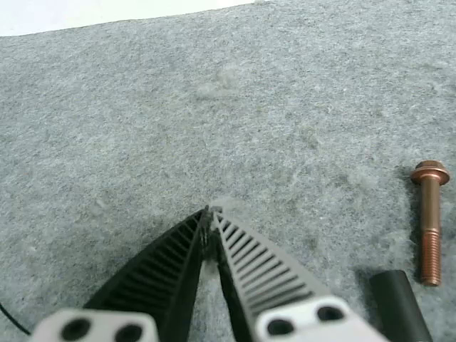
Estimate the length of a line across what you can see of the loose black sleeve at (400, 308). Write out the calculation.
Actual span ≈ 1.9 cm
Opposite edges: (378, 317), (417, 302)
Apparent span = √((417 - 378)² + (317 - 302)²) = 42 px
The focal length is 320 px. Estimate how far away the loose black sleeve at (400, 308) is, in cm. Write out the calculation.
Depth = focal length · actual span / apparent span = 320 · 1.9 / 42 = 14.5 cm
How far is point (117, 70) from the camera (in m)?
0.341
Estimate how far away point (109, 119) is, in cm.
29.2
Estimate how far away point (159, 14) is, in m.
0.403
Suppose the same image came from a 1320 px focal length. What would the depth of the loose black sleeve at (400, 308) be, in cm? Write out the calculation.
Depth = focal length · actual span / apparent span = 1320 · 1.9 / 42 = 59.7 cm
